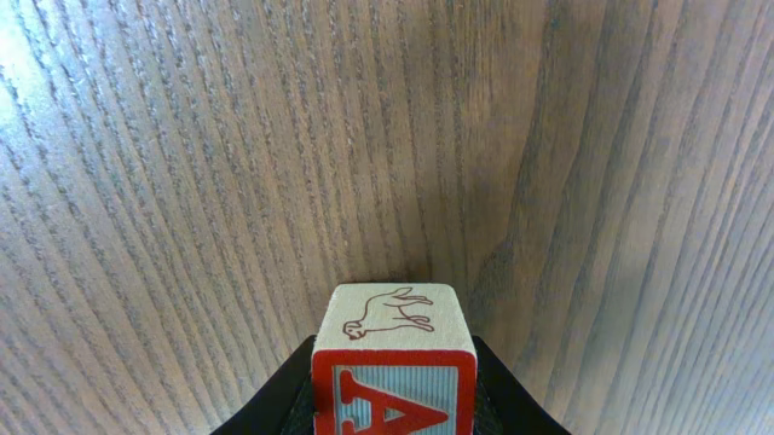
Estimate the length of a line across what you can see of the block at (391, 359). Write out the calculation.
Physical size ≈ 2.9 cm
Opposite edges: (312, 359), (475, 359)
Size in pixels = 475 - 312 = 163 px
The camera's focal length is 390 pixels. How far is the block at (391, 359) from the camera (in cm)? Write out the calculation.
Distance = focal length * physical size / size in pixels = 390 * 2.9 / 163 = 6.9 cm
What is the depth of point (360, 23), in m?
0.074
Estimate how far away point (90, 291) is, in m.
0.083
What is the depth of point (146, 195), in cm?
7.8
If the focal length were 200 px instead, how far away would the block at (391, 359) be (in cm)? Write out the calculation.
Distance = focal length * physical size / size in pixels = 200 * 2.9 / 163 = 3.6 cm
